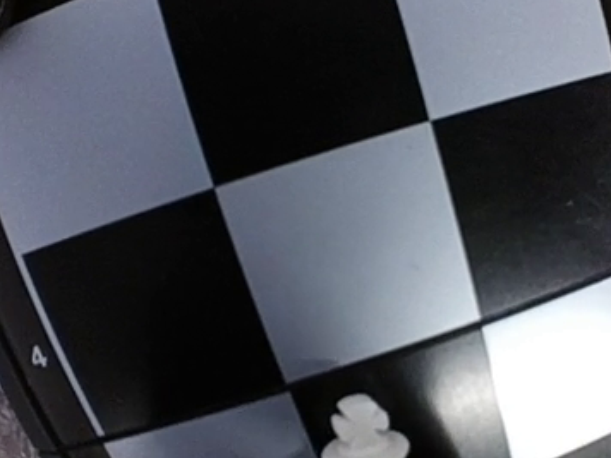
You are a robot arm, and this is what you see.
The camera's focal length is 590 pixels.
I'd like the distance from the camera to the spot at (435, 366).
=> 3.5 in
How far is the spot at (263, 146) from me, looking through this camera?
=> 3.2 in
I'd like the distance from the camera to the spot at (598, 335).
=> 3.5 in
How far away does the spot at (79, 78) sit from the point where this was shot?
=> 3.0 in
